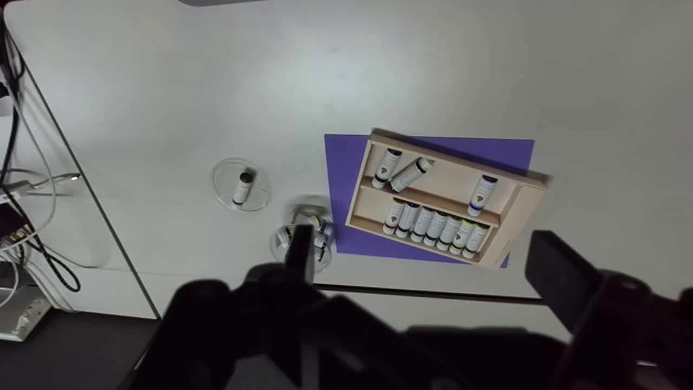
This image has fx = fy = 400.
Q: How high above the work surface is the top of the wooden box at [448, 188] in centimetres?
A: 3.2 centimetres
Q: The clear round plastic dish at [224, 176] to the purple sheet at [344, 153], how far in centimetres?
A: 24.2 centimetres
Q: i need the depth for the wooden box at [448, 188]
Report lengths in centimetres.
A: 66.9 centimetres
